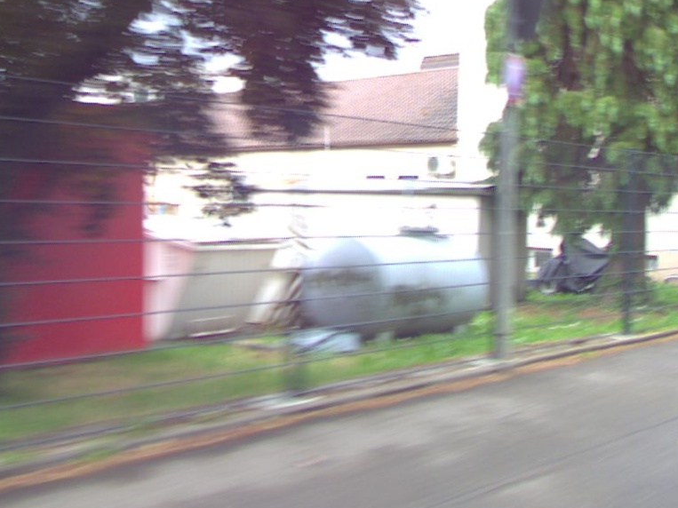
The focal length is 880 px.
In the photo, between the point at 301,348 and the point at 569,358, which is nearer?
the point at 569,358

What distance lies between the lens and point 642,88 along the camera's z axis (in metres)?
14.0

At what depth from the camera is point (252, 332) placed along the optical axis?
11.0m

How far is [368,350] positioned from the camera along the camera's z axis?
33.0ft

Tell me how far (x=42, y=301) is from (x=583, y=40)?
857 centimetres

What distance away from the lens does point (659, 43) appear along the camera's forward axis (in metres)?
12.6

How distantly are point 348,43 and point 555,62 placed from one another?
22.1ft

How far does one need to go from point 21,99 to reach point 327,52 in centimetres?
346

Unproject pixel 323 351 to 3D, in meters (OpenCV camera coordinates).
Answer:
(-0.20, 0.97, 9.33)

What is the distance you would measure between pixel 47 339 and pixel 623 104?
28.4 feet

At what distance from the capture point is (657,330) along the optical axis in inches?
390

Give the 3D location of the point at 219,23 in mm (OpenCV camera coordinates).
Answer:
(-749, -1391, 5423)

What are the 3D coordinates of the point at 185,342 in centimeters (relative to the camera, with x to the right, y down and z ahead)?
(-173, 95, 977)

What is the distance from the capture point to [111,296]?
30.5ft

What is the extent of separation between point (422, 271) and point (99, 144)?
4.76 m

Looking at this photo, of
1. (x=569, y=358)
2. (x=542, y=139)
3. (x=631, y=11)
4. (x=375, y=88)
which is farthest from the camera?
(x=375, y=88)

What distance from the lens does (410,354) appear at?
950cm

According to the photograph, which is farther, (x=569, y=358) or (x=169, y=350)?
(x=169, y=350)

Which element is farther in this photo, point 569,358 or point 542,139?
point 542,139

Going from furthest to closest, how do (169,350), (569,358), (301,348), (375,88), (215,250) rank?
(375,88) → (215,250) → (301,348) → (169,350) → (569,358)

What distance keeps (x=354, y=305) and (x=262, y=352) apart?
132 centimetres

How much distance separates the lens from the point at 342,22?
28.2 feet

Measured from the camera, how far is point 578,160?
14.4 metres
